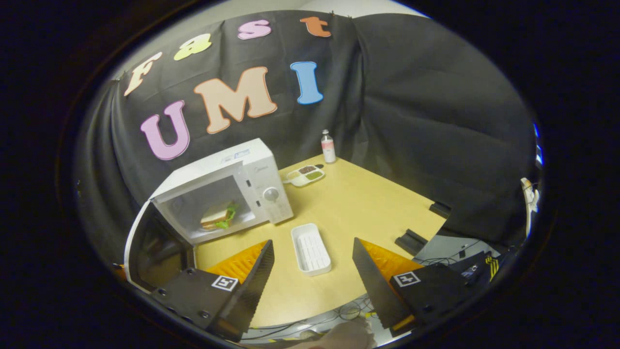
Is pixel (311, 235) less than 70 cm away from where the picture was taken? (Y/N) Y
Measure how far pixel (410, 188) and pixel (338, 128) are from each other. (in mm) 621
